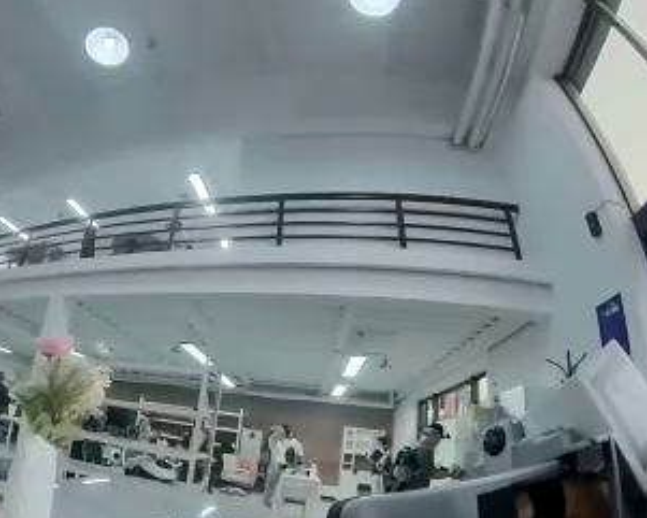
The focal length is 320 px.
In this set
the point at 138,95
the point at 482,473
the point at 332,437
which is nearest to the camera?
the point at 482,473

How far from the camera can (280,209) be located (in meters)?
3.741

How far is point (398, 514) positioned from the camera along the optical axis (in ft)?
0.339

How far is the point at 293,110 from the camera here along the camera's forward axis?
433.1 cm

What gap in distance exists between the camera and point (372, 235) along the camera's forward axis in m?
3.675

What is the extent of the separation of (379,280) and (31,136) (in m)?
5.219

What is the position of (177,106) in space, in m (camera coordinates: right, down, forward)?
(-1.724, -2.126, 4.096)

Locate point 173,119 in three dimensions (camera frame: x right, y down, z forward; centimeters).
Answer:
(-183.2, -199.7, 417.4)

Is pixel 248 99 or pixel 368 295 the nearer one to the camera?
pixel 368 295

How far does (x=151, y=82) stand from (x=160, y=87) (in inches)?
4.88

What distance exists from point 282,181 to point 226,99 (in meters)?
1.296

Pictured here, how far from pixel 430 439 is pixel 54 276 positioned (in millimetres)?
4621

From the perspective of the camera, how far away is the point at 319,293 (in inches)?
124.10

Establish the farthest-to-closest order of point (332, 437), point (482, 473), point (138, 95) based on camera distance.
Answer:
point (332, 437) > point (138, 95) > point (482, 473)

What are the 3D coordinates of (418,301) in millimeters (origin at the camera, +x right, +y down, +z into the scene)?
(893, 372, 3247)

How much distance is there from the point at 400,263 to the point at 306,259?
2.877 feet

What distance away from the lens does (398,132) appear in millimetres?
4550

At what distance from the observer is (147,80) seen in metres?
3.819

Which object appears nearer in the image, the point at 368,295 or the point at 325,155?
the point at 368,295

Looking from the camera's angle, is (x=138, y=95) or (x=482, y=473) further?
(x=138, y=95)

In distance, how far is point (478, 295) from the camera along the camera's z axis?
3245 mm

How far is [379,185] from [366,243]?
1.028 meters

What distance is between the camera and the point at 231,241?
352.3 centimetres
